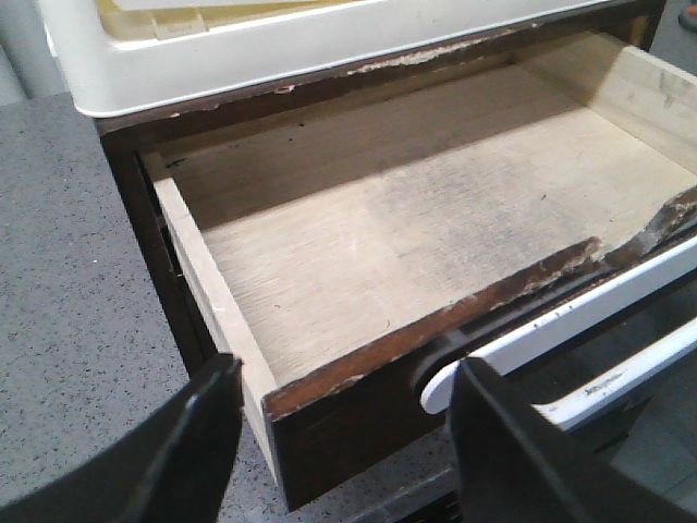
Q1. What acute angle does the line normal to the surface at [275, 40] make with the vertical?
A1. roughly 86°

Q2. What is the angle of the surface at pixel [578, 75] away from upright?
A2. roughly 0°

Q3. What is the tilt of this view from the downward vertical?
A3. roughly 44°

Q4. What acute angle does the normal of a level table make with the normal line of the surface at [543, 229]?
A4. roughly 2°

